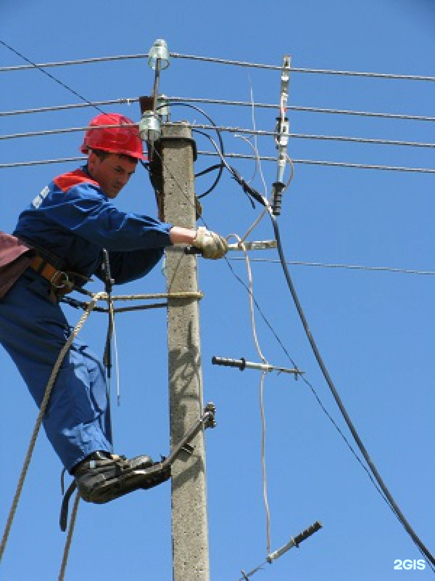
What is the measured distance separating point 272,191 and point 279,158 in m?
0.37

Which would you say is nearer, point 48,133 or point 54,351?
point 54,351

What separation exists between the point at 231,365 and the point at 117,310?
702 millimetres

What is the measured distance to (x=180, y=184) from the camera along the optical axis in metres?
12.1

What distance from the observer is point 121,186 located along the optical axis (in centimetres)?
1187

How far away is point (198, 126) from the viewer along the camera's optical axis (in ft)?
41.5

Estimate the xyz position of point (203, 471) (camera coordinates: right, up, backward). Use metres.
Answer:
(-0.07, -0.86, -11.30)

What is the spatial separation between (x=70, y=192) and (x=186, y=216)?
1.02 meters

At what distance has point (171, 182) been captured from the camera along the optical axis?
1211 cm

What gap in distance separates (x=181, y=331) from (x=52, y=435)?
107cm

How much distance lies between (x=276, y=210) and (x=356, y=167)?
206 cm

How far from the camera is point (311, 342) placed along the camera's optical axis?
11.4 meters

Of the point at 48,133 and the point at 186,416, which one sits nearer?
the point at 186,416

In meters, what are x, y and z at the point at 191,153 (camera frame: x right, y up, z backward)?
(-0.13, 0.71, -12.28)

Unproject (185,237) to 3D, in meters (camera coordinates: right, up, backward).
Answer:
(-0.15, 0.25, -11.01)

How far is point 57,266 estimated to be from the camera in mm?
11404

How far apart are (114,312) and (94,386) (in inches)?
31.3

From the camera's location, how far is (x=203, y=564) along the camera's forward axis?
429 inches

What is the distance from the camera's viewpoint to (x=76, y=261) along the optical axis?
11563 millimetres

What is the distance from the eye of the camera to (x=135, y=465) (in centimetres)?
1066
